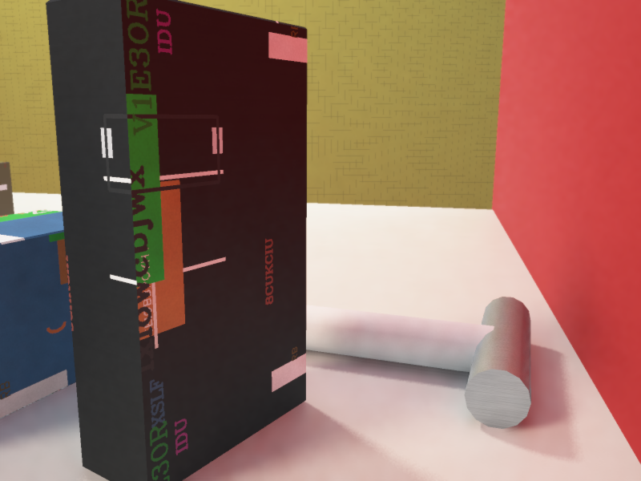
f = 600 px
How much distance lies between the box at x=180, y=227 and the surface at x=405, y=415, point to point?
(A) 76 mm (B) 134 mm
B
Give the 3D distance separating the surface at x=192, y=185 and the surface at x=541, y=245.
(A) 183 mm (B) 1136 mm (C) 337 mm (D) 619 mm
C
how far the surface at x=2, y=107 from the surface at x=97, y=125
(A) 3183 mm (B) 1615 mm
A
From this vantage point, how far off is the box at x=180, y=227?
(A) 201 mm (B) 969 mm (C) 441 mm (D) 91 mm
A
